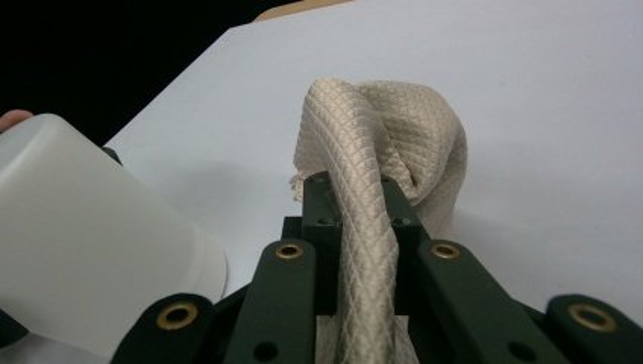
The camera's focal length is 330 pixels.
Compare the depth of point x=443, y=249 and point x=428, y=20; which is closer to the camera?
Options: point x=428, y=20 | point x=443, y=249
point x=443, y=249
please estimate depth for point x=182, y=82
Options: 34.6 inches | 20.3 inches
20.3 inches
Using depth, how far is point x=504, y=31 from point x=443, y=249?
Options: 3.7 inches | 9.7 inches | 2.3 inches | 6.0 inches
9.7 inches
